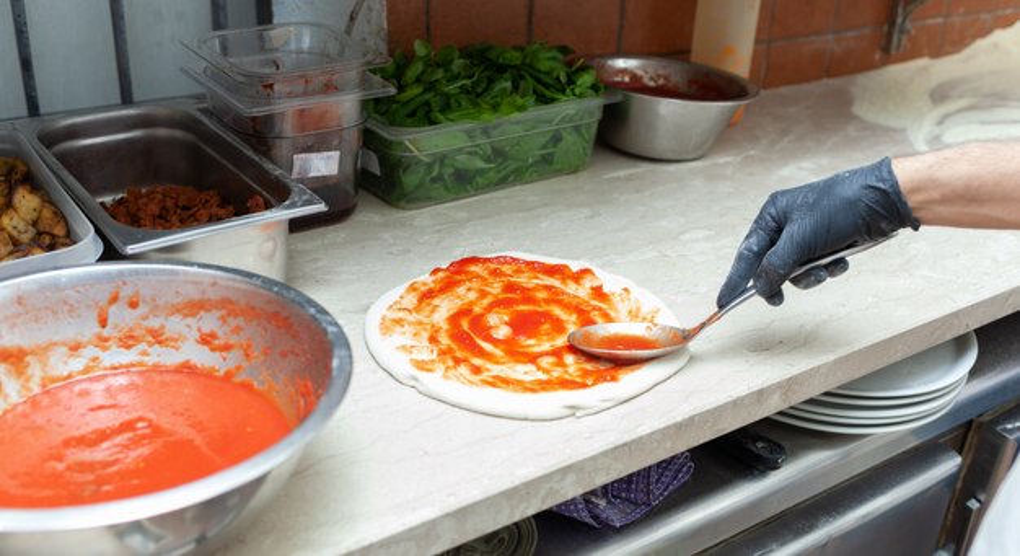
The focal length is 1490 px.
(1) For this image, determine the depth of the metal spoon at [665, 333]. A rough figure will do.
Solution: Maybe 1.3 m.
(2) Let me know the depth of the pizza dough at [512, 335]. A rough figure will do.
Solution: Around 1.3 m.
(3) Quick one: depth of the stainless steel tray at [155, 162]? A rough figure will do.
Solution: Looks like 1.5 m.
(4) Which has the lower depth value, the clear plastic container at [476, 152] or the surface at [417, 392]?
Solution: The surface at [417, 392], I think.
